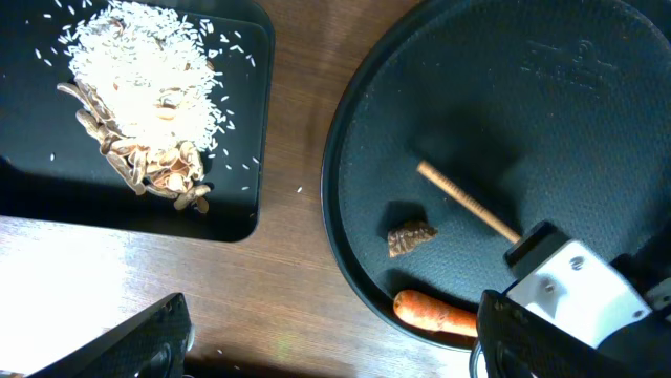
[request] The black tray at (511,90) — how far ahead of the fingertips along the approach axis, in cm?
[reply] About 23.2 centimetres.
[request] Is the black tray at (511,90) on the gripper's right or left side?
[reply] Right.
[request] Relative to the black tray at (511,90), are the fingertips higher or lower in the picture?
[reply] Lower.
